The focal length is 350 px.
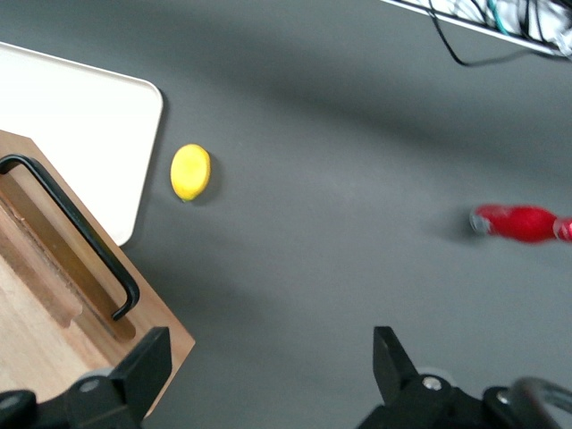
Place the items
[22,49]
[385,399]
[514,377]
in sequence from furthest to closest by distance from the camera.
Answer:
[514,377], [22,49], [385,399]

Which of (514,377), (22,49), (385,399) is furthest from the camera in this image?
(514,377)

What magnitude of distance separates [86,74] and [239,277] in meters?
0.407

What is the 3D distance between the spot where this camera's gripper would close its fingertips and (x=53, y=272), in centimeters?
22.0

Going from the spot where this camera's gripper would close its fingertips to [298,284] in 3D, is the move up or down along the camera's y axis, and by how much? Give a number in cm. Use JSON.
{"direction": "down", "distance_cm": 6.2}

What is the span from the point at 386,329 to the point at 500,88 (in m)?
0.588

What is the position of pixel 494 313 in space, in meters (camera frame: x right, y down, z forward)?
(0.348, 0.168, 0.580)

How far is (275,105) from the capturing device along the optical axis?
554 millimetres

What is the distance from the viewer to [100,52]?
54.2 centimetres

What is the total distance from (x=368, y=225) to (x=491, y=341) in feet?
0.961

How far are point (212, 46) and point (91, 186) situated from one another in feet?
0.973

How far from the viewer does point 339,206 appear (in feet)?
1.853

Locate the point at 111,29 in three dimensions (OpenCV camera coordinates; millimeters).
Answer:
(-284, -294, 541)

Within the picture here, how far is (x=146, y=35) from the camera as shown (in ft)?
1.781

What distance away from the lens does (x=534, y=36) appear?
55.5cm

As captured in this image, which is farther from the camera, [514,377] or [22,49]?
[514,377]

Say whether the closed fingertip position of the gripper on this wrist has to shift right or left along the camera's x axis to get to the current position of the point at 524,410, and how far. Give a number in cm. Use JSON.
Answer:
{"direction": "right", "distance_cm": 6.7}

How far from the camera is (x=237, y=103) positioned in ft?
1.812

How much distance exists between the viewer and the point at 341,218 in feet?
1.857

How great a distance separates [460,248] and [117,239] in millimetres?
566

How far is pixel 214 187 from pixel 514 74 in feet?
1.724

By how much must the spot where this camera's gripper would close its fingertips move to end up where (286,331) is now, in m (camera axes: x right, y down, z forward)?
(0.003, 0.141, 0.418)

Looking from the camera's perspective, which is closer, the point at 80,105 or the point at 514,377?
the point at 80,105

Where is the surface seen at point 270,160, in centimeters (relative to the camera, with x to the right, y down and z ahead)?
(-3.2, -8.8, 55.8)

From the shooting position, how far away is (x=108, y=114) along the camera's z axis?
547 millimetres

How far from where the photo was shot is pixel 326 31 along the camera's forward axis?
0.550 metres

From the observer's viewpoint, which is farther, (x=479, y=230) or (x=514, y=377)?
(x=514, y=377)
